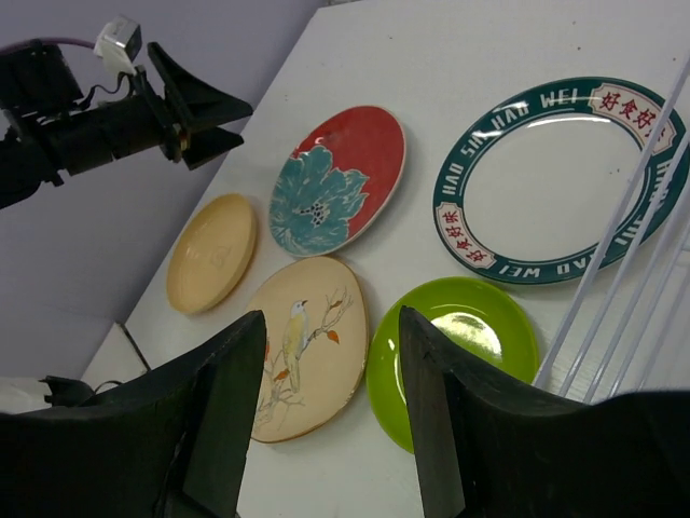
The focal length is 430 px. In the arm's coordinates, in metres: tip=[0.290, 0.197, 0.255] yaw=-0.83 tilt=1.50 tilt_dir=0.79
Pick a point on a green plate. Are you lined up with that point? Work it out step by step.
Green plate: pixel (470, 310)
Going straight down, the gripper lands at: (529, 435)
Error right in the picture ≈ -0.022 m
Error up in the picture ≈ 0.104 m
Picture right, in the arm's axes = (cos(yaw), sin(yaw)) = (cos(-0.83), sin(-0.83)) = (0.675, -0.738)
Picture up, in the arm's axes = (-sin(yaw), cos(yaw)) = (0.738, 0.675)
Move = error right × picture right + error up × picture up = -0.022 × (0.675, -0.738) + 0.104 × (0.738, 0.675) = (0.062, 0.086) m
Target = tip + move = (0.290, 0.197) + (0.062, 0.086) = (0.352, 0.283) m
Distance to move = √(0.062² + 0.086²) = 0.106 m
Lined up (within 0.02 m)? 0.106 ≥ 0.02, so no
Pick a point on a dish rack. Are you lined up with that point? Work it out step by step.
Dish rack: pixel (633, 318)
Going straight down, the gripper lands at: (529, 435)
Error right in the picture ≈ 0.088 m
Error up in the picture ≈ 0.065 m
Picture right, in the arm's axes = (cos(yaw), sin(yaw)) = (cos(-0.83), sin(-0.83)) = (0.675, -0.738)
Picture up, in the arm's axes = (-sin(yaw), cos(yaw)) = (0.738, 0.675)
Move = error right × picture right + error up × picture up = 0.088 × (0.675, -0.738) + 0.065 × (0.738, 0.675) = (0.107, -0.021) m
Target = tip + move = (0.290, 0.197) + (0.107, -0.021) = (0.397, 0.176) m
Distance to move = √(0.107² + (-0.021)²) = 0.109 m
Lined up (within 0.02 m)? 0.109 ≥ 0.02, so no
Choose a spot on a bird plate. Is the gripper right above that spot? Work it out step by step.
Bird plate: pixel (309, 302)
Going straight down, the gripper lands at: (529, 435)
Error right in the picture ≈ -0.201 m
Error up in the picture ≈ 0.170 m
Picture right, in the arm's axes = (cos(yaw), sin(yaw)) = (cos(-0.83), sin(-0.83)) = (0.675, -0.738)
Picture up, in the arm's axes = (-sin(yaw), cos(yaw)) = (0.738, 0.675)
Move = error right × picture right + error up × picture up = -0.201 × (0.675, -0.738) + 0.170 × (0.738, 0.675) = (-0.010, 0.263) m
Target = tip + move = (0.290, 0.197) + (-0.010, 0.263) = (0.280, 0.460) m
Distance to move = √((-0.010)² + 0.263²) = 0.263 m
Lined up (within 0.02 m)? 0.263 ≥ 0.02, so no
